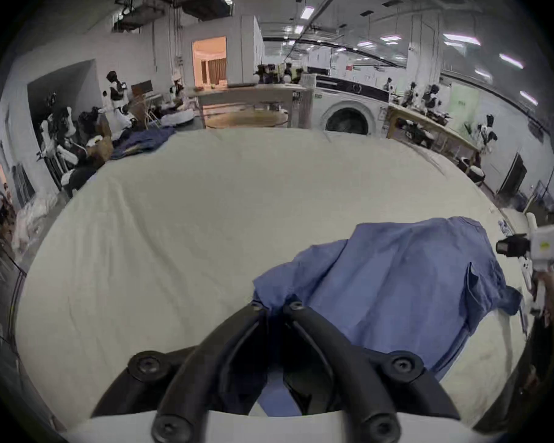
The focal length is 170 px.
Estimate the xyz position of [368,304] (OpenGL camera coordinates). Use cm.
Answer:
(9.9, -9.0, -15.8)

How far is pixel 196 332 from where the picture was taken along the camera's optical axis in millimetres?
168

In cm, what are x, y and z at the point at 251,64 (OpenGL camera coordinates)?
(-74.2, 482.6, -388.9)

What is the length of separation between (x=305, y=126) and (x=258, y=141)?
804mm

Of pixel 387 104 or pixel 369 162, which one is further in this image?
pixel 387 104

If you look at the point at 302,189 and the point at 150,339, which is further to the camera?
the point at 302,189

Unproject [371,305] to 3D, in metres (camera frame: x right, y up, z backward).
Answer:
(0.102, -0.091, -0.157)

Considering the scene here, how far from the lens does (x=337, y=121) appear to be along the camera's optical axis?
1.089 meters

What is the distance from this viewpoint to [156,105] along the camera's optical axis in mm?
2500

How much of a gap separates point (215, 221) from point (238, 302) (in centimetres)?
14.9

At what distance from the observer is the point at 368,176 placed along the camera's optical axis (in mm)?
434

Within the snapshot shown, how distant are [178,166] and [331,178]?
424 millimetres

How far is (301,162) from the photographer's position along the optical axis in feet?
1.511

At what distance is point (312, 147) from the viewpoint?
553mm

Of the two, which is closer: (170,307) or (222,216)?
(170,307)

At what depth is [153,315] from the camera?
0.171 m

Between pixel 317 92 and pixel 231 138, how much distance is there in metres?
0.749

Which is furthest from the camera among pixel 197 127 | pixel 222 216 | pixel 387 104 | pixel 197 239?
pixel 197 127

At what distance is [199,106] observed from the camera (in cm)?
113.2

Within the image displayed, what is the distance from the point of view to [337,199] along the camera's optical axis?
35.2cm

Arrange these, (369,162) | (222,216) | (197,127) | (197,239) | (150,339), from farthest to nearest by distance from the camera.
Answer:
(197,127) > (369,162) > (222,216) > (197,239) > (150,339)

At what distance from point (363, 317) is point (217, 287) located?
18.0 cm

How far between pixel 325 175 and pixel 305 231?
0.201 m
